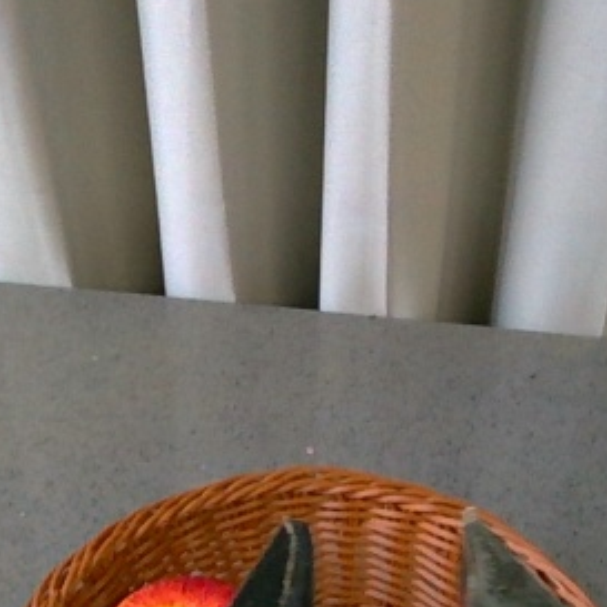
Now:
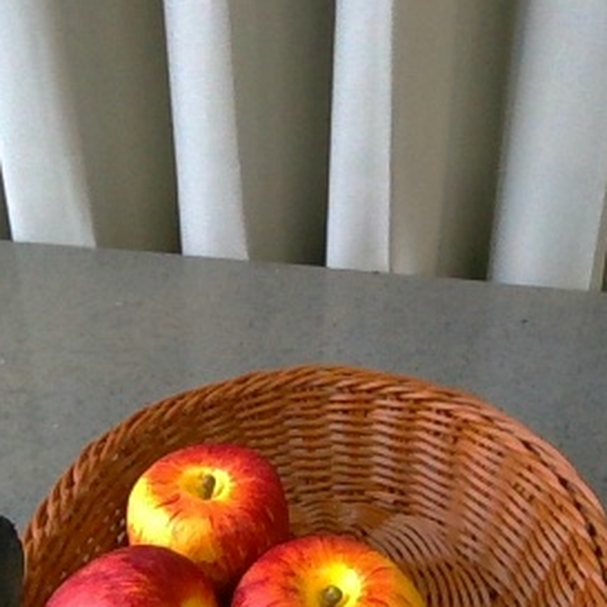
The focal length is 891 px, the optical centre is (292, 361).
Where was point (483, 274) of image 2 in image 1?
[488, 317]
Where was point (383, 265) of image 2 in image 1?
[381, 308]
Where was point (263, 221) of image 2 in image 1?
[250, 261]
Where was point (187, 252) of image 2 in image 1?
[171, 293]
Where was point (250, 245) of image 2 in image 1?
[237, 287]
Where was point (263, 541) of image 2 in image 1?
out of view
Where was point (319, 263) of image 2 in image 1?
[311, 305]
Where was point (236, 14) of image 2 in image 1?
[217, 46]
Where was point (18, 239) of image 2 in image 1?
out of view
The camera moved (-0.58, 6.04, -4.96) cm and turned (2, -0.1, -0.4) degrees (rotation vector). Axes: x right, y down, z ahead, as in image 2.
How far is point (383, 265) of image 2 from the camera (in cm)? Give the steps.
Same point in image 1: (381, 308)
Lens distortion: small
Without the rotation = (381, 308) rotated by (-2, 0.1, 0.4) degrees = (383, 340)
Shift in y = 340 - 265 = 75 px
Pixels from centre = 340 - 361 = -21 px
Depth = (focal length × move down - pixels from centre × move ahead) / shift = (891 × 6.04 - (-21) × (-4.96)) / 75 = (5381.64 - 104.16) / 75 = 5277.48 / 75 = 70.4 cm
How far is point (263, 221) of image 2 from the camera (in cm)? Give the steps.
Same point in image 1: (250, 261)
Lens distortion: small
Without the rotation = (250, 261) rotated by (-2, 0.1, 0.4) degrees = (252, 292)
Shift in y = 292 - 221 = 71 px
Pixels from centre = 292 - 361 = -69 px
Depth = (focal length × move down - pixels from centre × move ahead) / shift = (891 × 6.04 - (-69) × (-4.96)) / 71 = (5381.64 - 342.24) / 71 = 5039.4 / 71 = 71.0 cm
